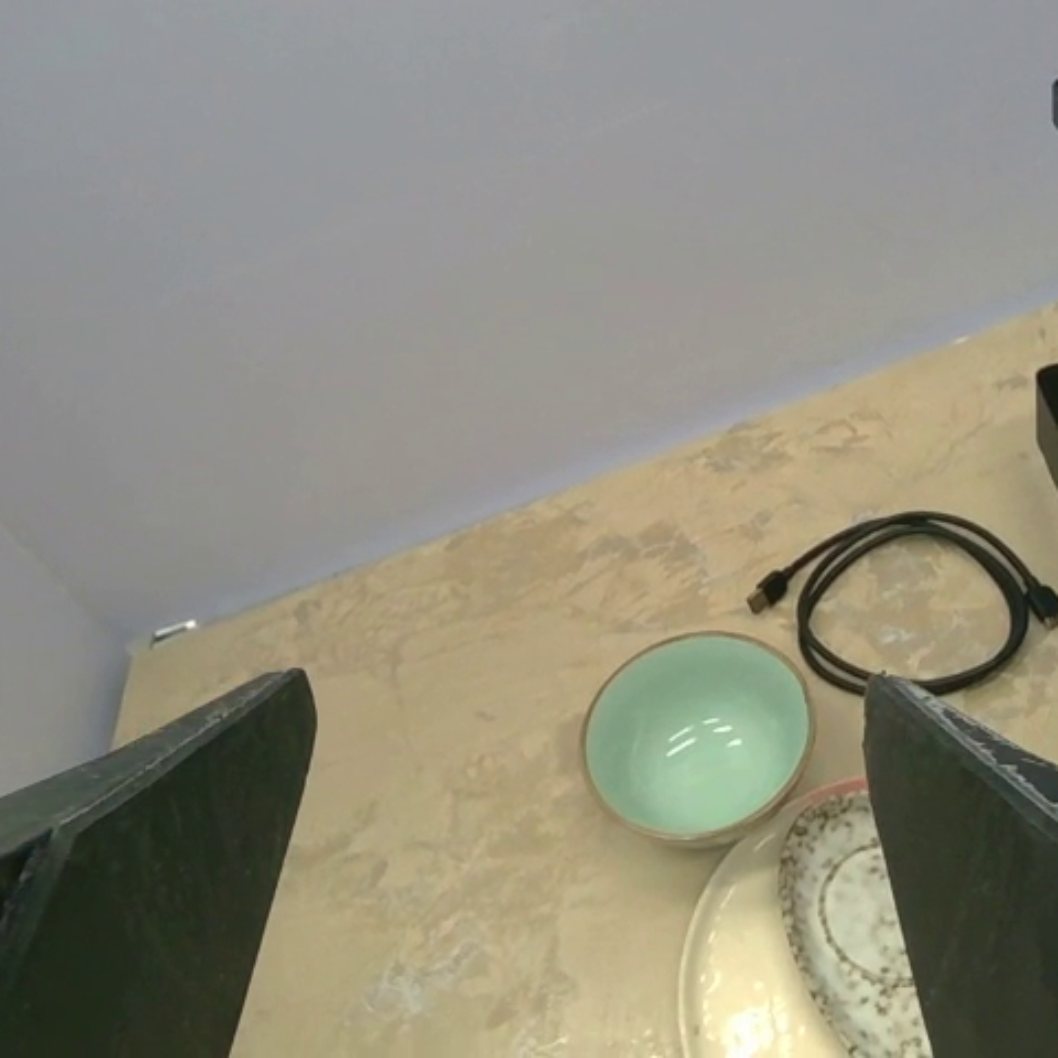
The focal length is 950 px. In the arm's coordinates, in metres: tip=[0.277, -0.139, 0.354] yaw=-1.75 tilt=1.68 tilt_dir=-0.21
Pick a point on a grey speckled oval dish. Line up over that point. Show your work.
Grey speckled oval dish: pixel (836, 887)
Spot straight below the gripper: below the image
Offset right in the image ≈ 0.015 m
Offset up in the image ≈ 0.127 m
Image right, in the arm's axes = (cos(yaw), sin(yaw)) = (cos(-1.75), sin(-1.75)) = (-0.178, -0.984)
Image up, in the arm's axes = (-sin(yaw), cos(yaw)) = (0.984, -0.178)
Move = offset right × image right + offset up × image up = 0.015 × (-0.178, -0.984) + 0.127 × (0.984, -0.178) = (0.122, -0.037) m
New position = tip + move = (0.277, -0.139) + (0.122, -0.037) = (0.399, -0.176) m
Distance to move = √(0.122² + (-0.037)²) = 0.127 m
Lined up already (within 0.02 m)? 0.127 ≥ 0.02, so no
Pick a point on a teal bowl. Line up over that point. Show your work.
Teal bowl: pixel (699, 717)
Spot straight below the gripper: below the image
Offset right in the image ≈ -0.041 m
Offset up in the image ≈ 0.221 m
Image right, in the arm's axes = (cos(yaw), sin(yaw)) = (cos(-1.75), sin(-1.75)) = (-0.178, -0.984)
Image up, in the arm's axes = (-sin(yaw), cos(yaw)) = (0.984, -0.178)
Move = offset right × image right + offset up × image up = -0.041 × (-0.178, -0.984) + 0.221 × (0.984, -0.178) = (0.225, 0.001) m
New position = tip + move = (0.277, -0.139) + (0.225, 0.001) = (0.502, -0.138) m
Distance to move = √(0.225² + 0.001²) = 0.225 m
Lined up already (within 0.02 m)? 0.225 ≥ 0.02, so no
